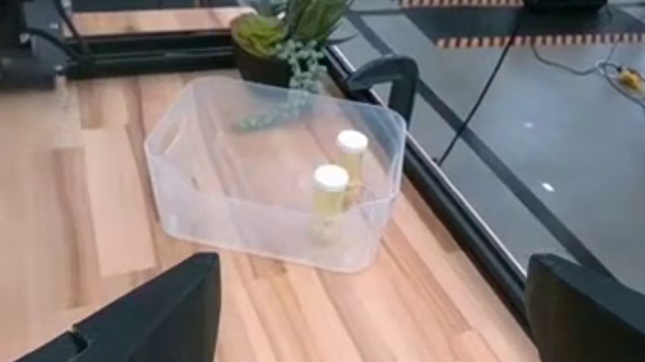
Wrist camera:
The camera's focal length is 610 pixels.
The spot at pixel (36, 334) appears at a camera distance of 41.0 centimeters.
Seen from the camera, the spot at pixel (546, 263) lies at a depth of 10.0 centimeters.
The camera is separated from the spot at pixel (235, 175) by 57.2 centimeters.
